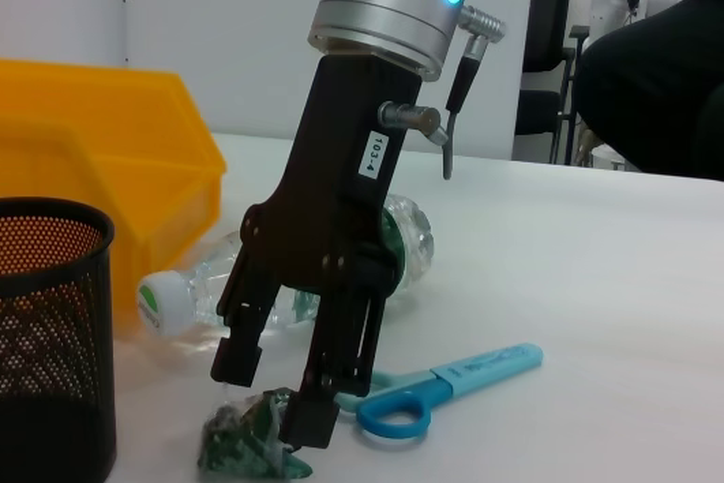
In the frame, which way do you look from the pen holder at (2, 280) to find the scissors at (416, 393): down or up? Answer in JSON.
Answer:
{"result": "down"}
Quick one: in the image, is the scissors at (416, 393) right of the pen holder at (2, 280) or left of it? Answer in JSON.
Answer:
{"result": "right"}
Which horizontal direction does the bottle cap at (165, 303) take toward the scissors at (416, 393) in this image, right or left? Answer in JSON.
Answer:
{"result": "right"}
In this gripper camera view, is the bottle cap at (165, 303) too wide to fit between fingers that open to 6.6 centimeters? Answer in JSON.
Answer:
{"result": false}
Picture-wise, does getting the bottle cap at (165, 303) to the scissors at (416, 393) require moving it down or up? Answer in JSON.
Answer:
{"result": "down"}
